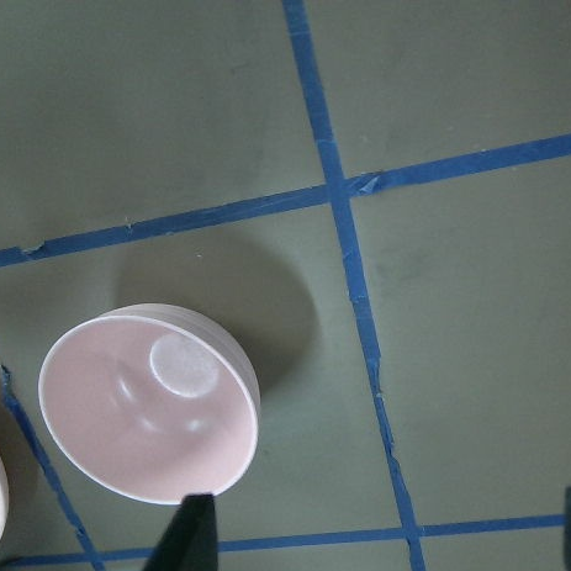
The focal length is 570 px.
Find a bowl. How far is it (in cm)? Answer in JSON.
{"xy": [148, 389], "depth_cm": 36.1}
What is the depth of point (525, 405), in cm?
33.5
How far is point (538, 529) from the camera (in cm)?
37.3
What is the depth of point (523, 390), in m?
0.331
